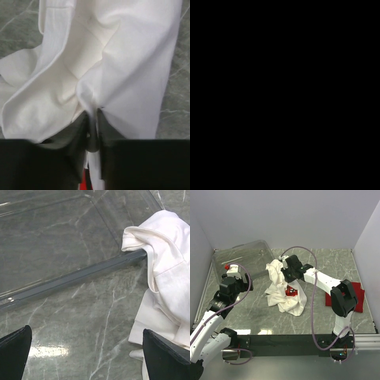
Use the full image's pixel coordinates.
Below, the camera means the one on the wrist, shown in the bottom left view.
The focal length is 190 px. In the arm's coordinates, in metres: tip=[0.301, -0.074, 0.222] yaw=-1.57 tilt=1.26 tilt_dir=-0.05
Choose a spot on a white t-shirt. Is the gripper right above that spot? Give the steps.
White t-shirt: pixel (179, 284)
Spot straight below the gripper: (73, 362)
Offset right in the picture ~ 0.162 m
Offset up in the picture ~ 0.119 m
Picture right, in the arm's axes = (cos(yaw), sin(yaw)) = (cos(-1.57), sin(-1.57)) = (0.001, -1.000)
Picture up, in the arm's axes = (-sin(yaw), cos(yaw)) = (1.000, 0.001)
Move = offset right * picture right + offset up * picture up = 0.162 * (0.001, -1.000) + 0.119 * (1.000, 0.001) = (0.119, -0.162) m
Goal = tip + move = (0.301, -0.074) + (0.119, -0.162) = (0.420, -0.236) m
Length of the move = sqrt(0.119**2 + (-0.162)**2) = 0.201 m
Lined up (within 0.02 m)? 0.201 >= 0.02, so no
